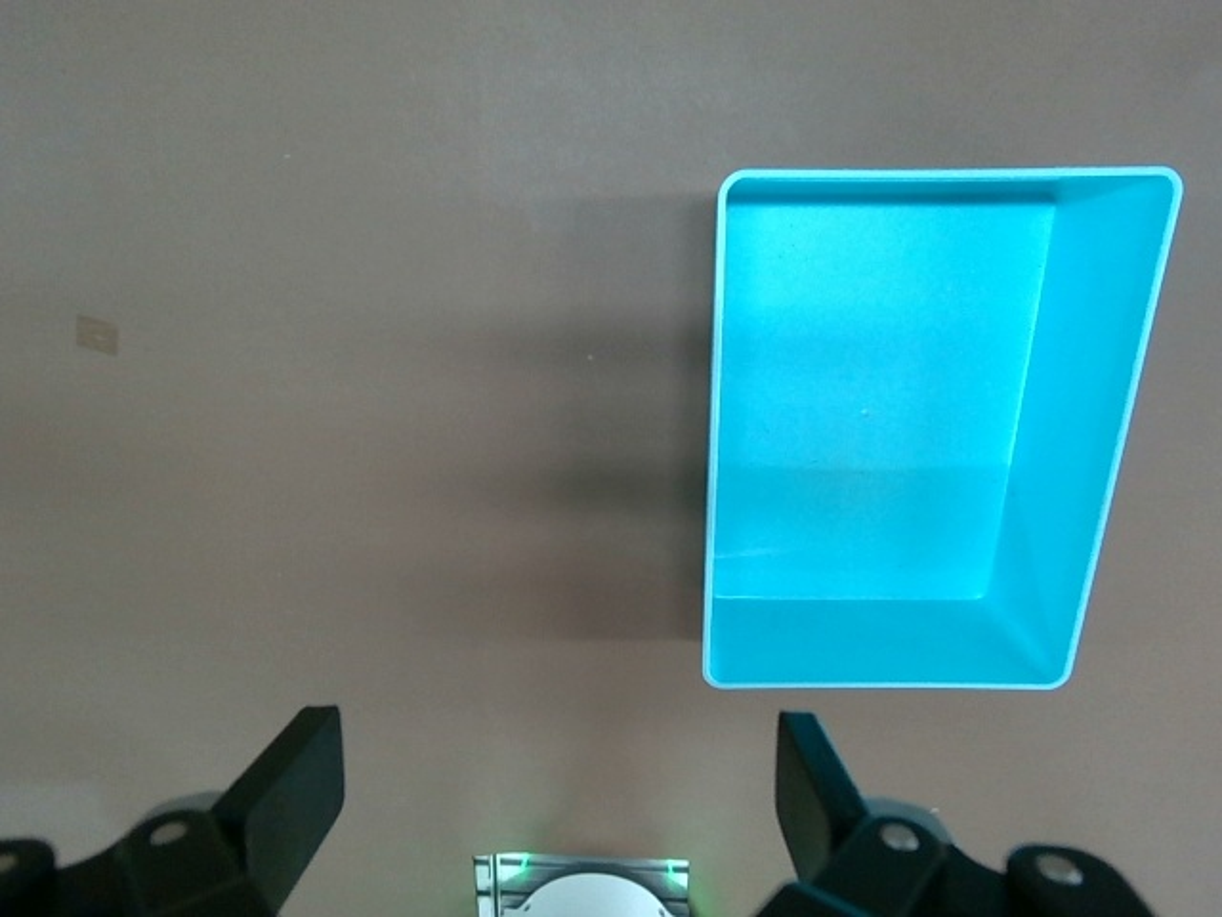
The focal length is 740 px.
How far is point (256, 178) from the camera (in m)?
0.48
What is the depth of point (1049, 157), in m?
0.47
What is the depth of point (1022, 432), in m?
0.52
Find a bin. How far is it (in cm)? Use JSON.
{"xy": [1096, 495], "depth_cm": 44.0}
